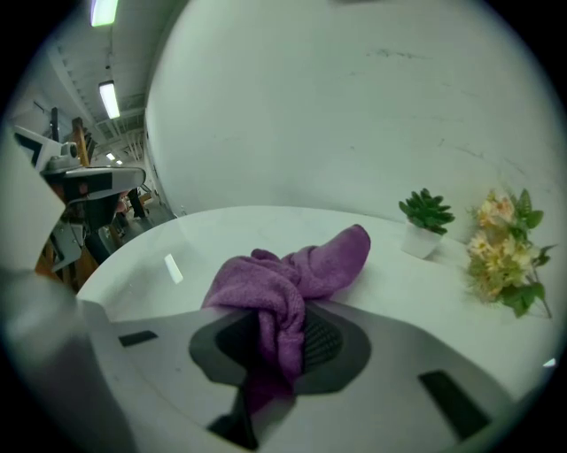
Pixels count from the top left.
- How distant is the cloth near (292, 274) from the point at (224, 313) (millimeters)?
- Roughly 57 millimeters.
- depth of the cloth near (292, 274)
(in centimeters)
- Estimated at 10.3 centimeters.
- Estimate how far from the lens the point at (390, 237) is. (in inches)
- The depth is 7.3 inches.
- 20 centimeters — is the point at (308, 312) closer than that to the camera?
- Yes
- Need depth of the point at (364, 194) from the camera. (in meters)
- The point at (364, 194) sits about 0.240 meters away.
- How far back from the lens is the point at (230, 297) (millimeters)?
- Looks like 83 millimeters.
